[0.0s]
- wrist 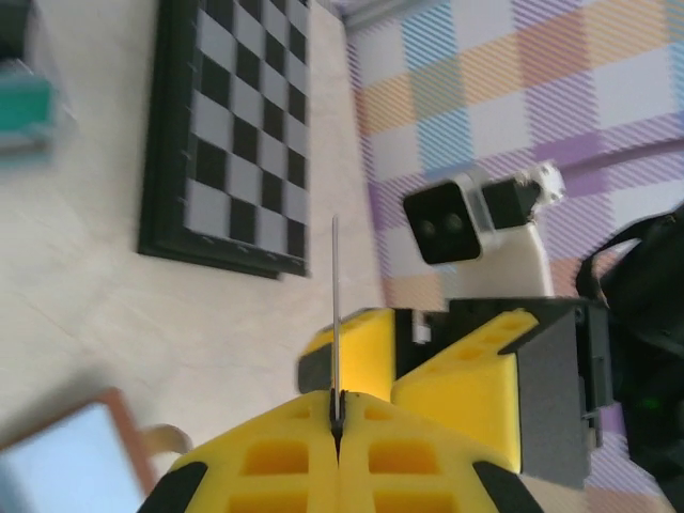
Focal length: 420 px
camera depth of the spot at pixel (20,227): 264 millimeters
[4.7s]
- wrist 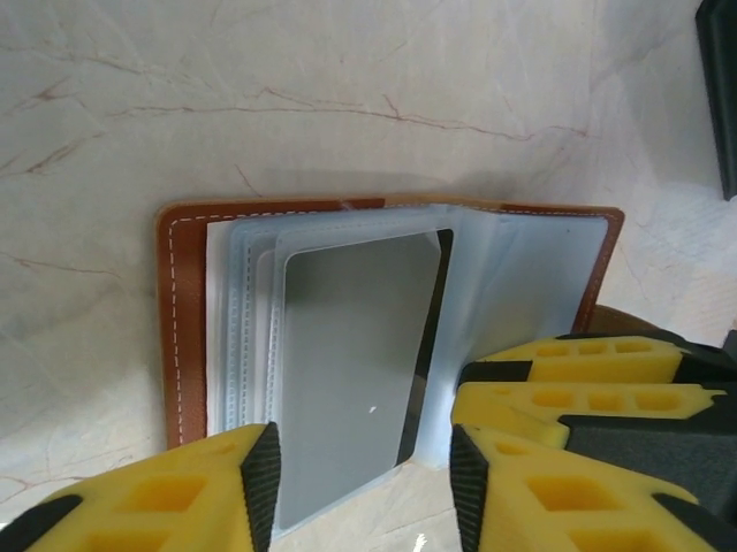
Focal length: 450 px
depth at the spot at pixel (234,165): 96 millimeters
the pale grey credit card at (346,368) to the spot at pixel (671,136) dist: 211 millimeters
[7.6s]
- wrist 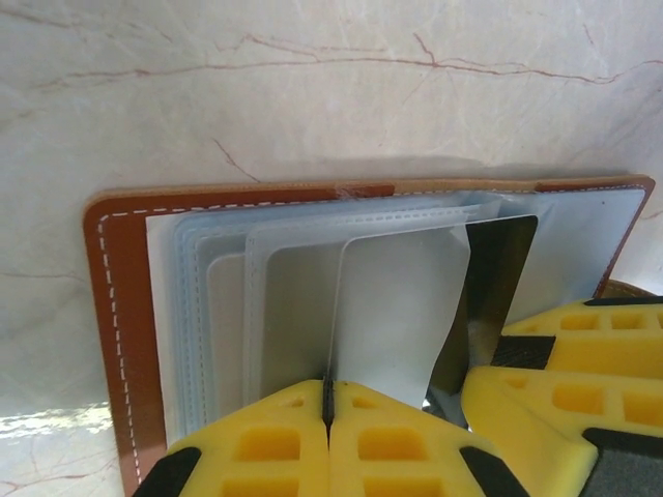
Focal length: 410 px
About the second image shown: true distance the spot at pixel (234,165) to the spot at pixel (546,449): 81 millimeters
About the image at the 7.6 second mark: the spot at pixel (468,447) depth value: 61 millimeters
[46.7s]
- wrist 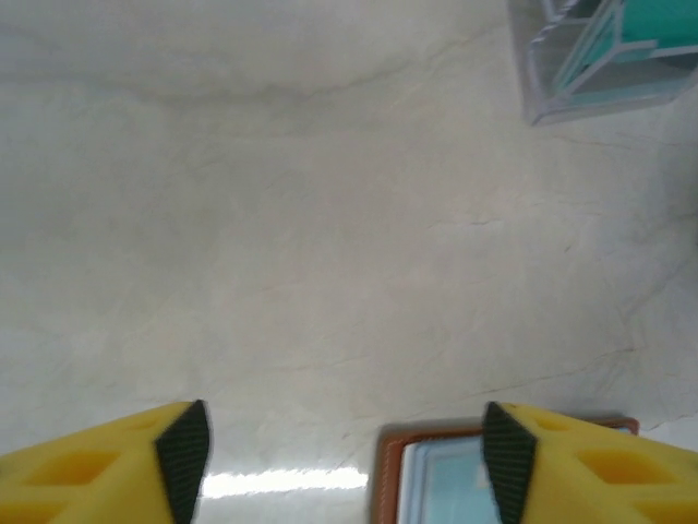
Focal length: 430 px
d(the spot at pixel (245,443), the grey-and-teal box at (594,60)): 207 millimeters
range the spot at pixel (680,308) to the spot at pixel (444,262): 169 millimeters
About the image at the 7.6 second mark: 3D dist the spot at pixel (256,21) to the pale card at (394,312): 65 millimeters
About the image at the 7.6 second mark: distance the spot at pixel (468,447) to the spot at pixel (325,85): 64 millimeters
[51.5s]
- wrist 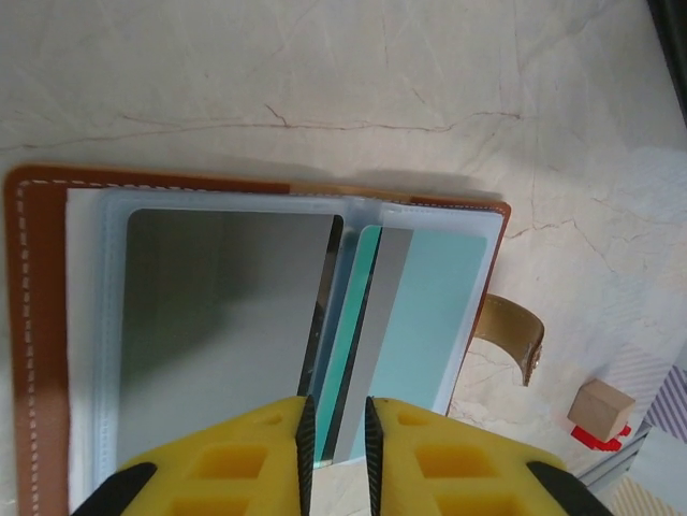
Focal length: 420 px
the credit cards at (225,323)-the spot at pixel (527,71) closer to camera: the credit cards at (225,323)
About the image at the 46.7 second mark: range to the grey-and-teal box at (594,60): 173 millimeters
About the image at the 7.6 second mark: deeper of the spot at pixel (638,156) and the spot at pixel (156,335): the spot at pixel (638,156)
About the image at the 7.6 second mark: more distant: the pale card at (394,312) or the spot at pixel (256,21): the pale card at (394,312)
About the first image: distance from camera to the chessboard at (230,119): 381 millimeters
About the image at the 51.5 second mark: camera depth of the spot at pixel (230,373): 109 millimeters
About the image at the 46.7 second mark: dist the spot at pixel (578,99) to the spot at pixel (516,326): 113 millimeters
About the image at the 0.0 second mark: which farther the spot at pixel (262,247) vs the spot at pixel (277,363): the spot at pixel (277,363)
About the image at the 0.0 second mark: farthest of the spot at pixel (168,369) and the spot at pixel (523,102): the spot at pixel (523,102)
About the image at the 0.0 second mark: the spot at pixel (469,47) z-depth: 674 millimeters
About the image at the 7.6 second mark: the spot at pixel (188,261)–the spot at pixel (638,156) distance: 139 millimeters
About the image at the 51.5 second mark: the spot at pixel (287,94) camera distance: 102 millimeters
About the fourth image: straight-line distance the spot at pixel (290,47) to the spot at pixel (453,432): 178 millimeters
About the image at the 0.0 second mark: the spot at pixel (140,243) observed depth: 330 millimeters
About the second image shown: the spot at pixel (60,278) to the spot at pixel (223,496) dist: 53 millimeters
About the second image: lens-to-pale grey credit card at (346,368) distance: 122 millimeters
